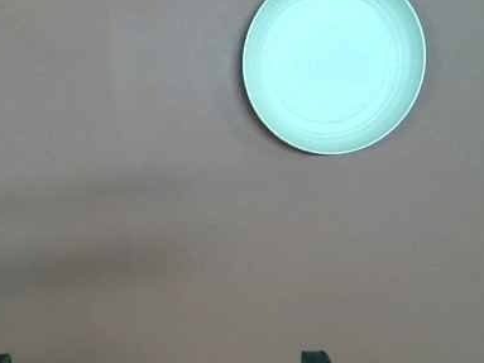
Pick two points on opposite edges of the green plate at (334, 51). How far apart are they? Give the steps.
Actual size ≈ 22.6 cm
Edge pixels: (243, 60), (425, 60)
Size in the image = 425 - 243 = 182 px
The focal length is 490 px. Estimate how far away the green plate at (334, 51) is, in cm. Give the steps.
Depth = focal length * actual size / size in the image = 490 * 22.6 / 182 = 60.8 cm
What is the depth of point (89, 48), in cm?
62.1
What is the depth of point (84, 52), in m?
0.622
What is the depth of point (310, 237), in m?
0.655
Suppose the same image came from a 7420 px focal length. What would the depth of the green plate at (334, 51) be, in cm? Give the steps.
Depth = focal length * actual size / size in the image = 7420 * 22.6 / 182 = 921.4 cm
